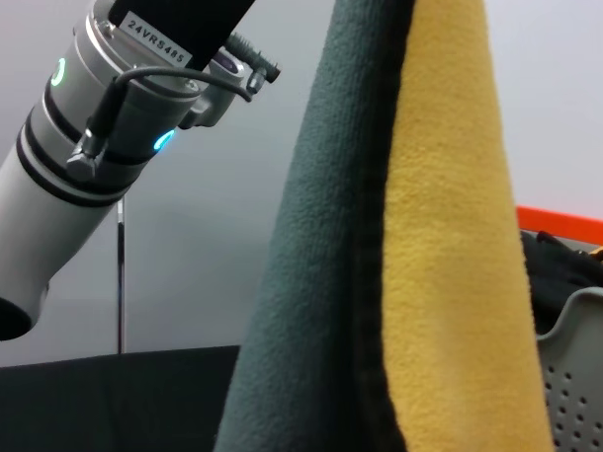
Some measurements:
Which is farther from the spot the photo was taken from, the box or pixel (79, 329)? Pixel (79, 329) is deeper.
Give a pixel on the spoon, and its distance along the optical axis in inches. I can't see the spoon here.
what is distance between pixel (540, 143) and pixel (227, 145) Approximately 12.8 in.
